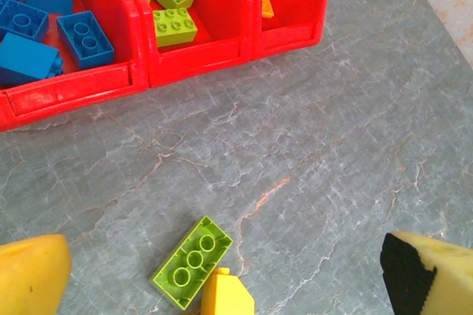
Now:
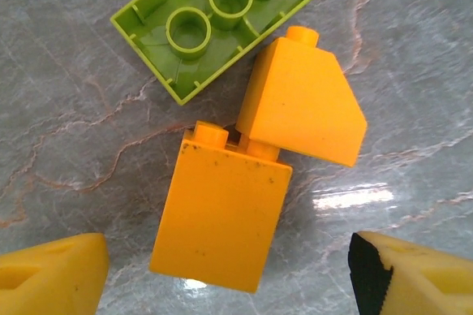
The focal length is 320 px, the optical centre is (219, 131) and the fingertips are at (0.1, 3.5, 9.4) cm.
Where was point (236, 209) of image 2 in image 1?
out of view
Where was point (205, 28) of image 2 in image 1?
[187, 274]
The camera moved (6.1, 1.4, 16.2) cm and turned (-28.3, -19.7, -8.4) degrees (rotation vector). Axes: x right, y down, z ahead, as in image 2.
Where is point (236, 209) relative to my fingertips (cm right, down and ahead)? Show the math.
Match in image 1: out of view, so can't triangulate
Estimated depth ≈ 8.7 cm
Right of the camera = (x - centre x) · depth / focal length = (236 - 219) · 8.7 / 320 = 0.5 cm
Down from the camera = (y - centre y) · depth / focal length = (209 - 131) · 8.7 / 320 = 2.1 cm
Offset = (right, down, depth) - fingertips = (0.5, 2.1, 8.7) - (0.1, 3.5, 9.4) = (0.4, -1.4, -0.7) cm
Between the fingers? maybe
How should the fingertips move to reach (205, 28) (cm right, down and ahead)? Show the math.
Match in image 1: (187, 274)
Lens distortion: small
Corrected for the turn = (187, 274) rotated by (28.3, 19.7, 8.4) degrees = (291, 110)
Shift in x = 291 - 205 = 86 px
Pixels from centre = 291 - 219 = 72 px
Depth = (focal length · move right - pixels from centre · move ahead) / shift = (320 · 6.1 - 72 · 16.2) / 86 = (1952 - 1166.4) / 86 = 785.6 / 86 = 9.1 cm
Right of the camera = (x - centre x) · depth / focal length = (205 - 219) · 9.1 / 320 = -0.4 cm
Down from the camera = (y - centre y) · depth / focal length = (28 - 131) · 9.1 / 320 = -2.9 cm
Offset = (right, down, depth) - fingertips = (-0.4, -2.9, 9.1) - (0.1, 3.5, 9.4) = (-0.5, -6.4, -0.3) cm
Between the fingers? no
